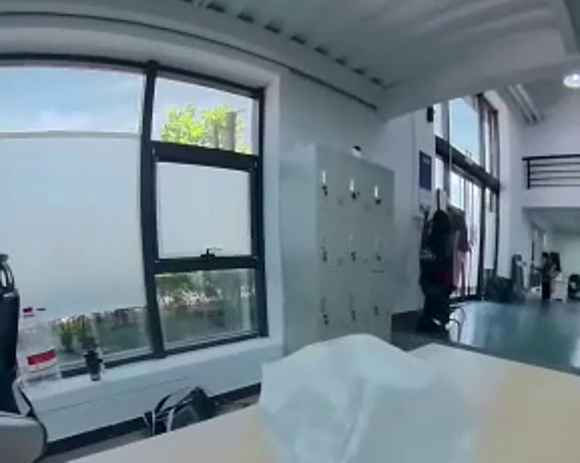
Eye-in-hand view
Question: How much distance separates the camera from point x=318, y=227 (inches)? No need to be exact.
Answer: 80 inches

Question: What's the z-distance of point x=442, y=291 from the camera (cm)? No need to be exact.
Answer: 270 centimetres

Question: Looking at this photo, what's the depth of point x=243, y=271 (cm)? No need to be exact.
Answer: 253 centimetres

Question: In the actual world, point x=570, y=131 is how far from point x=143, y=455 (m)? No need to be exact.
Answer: 5.92 metres

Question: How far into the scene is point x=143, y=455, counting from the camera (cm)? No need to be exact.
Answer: 34 centimetres

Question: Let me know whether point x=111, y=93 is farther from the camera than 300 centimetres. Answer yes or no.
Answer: no

